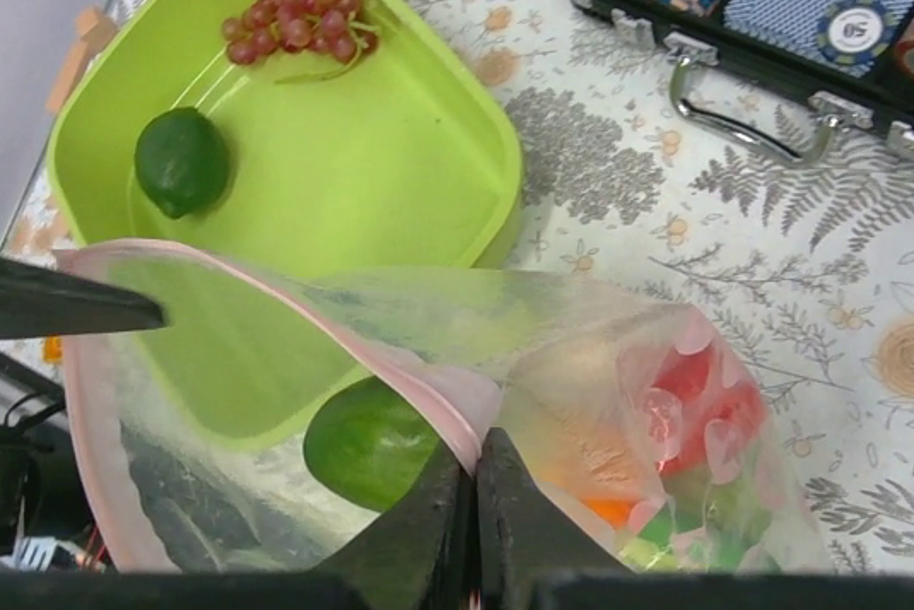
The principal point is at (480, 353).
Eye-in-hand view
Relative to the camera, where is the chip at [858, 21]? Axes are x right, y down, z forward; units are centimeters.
(21.2, -18.7, 41.1)
